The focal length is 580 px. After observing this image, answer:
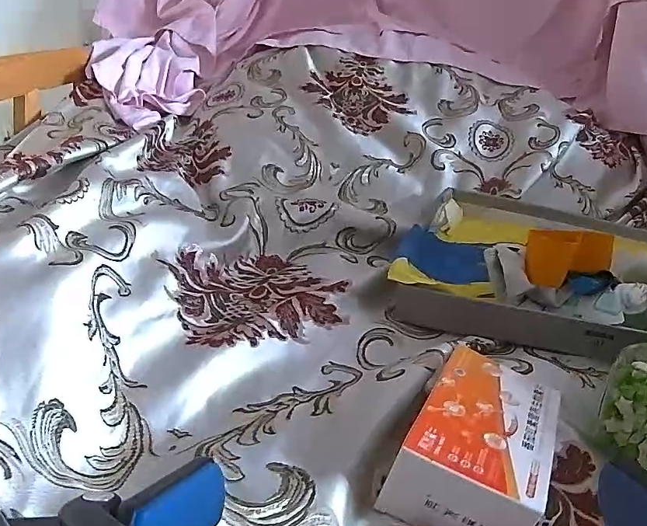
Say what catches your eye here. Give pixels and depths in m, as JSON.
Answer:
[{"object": "orange-and-white carton", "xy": [475, 448], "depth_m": 0.272}, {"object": "silvery satin bedspread", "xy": [95, 332], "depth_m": 0.322}]

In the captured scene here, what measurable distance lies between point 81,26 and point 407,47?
796 mm

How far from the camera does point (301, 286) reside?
484mm

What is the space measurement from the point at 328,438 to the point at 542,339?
0.22m

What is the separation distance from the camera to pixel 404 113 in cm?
76.7

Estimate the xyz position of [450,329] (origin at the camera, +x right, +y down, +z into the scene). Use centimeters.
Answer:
(10.2, 5.3, 46.1)

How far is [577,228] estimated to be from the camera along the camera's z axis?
63.4cm

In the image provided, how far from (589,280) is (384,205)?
265 mm

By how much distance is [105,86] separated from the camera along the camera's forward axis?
2.540 ft

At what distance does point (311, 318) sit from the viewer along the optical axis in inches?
17.34

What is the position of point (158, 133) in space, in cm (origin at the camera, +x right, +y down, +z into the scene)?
(-20.0, -15.7, 66.9)

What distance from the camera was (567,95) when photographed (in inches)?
39.92

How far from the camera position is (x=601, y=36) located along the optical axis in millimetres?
881

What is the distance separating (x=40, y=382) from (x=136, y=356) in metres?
0.09

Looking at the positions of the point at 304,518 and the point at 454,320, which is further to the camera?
the point at 454,320

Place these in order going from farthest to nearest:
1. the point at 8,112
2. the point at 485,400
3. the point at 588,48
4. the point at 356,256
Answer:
the point at 588,48, the point at 8,112, the point at 356,256, the point at 485,400

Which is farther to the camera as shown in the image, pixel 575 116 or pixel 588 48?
pixel 588 48

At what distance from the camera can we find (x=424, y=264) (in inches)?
20.53
